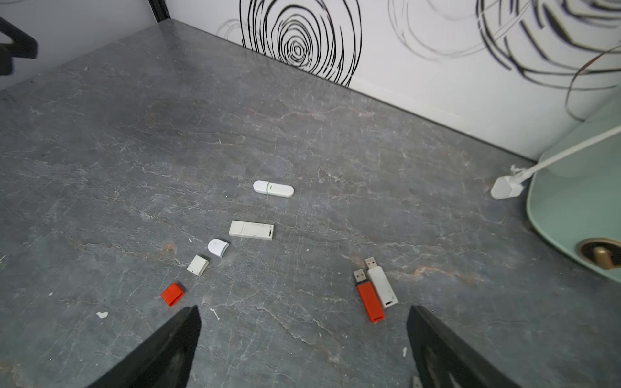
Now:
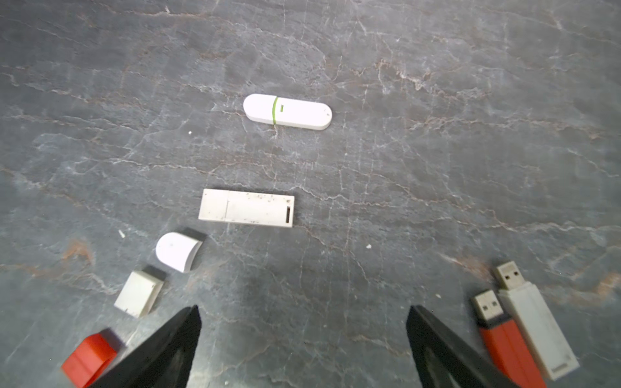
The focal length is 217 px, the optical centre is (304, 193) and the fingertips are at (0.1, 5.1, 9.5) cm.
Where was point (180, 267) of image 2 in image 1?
[218, 253]
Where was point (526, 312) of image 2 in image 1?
[375, 278]
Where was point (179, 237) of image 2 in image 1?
[219, 241]
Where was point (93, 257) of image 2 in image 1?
[175, 250]
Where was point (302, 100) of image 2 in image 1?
[280, 184]
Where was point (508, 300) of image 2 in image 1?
[368, 273]
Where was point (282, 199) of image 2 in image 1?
[268, 226]
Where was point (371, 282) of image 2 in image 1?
[307, 265]
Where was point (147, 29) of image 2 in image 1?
[209, 149]
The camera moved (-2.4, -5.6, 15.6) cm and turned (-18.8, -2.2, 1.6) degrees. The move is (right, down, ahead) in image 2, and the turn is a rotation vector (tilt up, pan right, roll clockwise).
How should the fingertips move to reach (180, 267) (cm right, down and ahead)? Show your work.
Match in image 1: (218, 253)
Lens distortion: small
Corrected for the turn = (218, 253) rotated by (18.8, 2.2, -1.6) degrees = (231, 182)
Disparity in y = 182 - 267 = -85 px
Pixels from centre = 182 - 193 = -11 px
Depth = (focal length * move down - pixels from centre * move ahead) / disparity = (217 * (-5.6) - (-11) * 15.6) / (-85) = (-1215.2 - (-171.6)) / (-85) = -1043.6 / (-85) = 12.3 cm
Right of the camera: about -7.0 cm
Down from the camera: about 3.9 cm
Offset = (right, down, depth) - fingertips = (-7.0, 3.9, 12.3) - (0.1, 5.1, 9.5) = (-7.1, -1.2, 2.8) cm
Is that point where the fingertips would close? no
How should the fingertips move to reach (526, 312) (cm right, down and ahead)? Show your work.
Match in image 1: (375, 278)
Lens distortion: small
Corrected for the turn = (375, 278) rotated by (18.8, 2.2, -1.6) degrees = (381, 201)
Disparity in x = 381 - 526 = -145 px
Pixels from centre = 381 - 304 = 77 px
Depth = (focal length * move right - pixels from centre * move ahead) / disparity = (217 * (-2.4) - 77 * 15.6) / (-145) = (-520.8 - 1201.2) / (-145) = -1722 / (-145) = 11.9 cm
Right of the camera: about 12.2 cm
Down from the camera: about 6.1 cm
Offset = (right, down, depth) - fingertips = (12.2, 6.1, 11.9) - (0.1, 5.1, 9.5) = (12.1, 1.0, 2.4) cm
Is that point where the fingertips would close? no
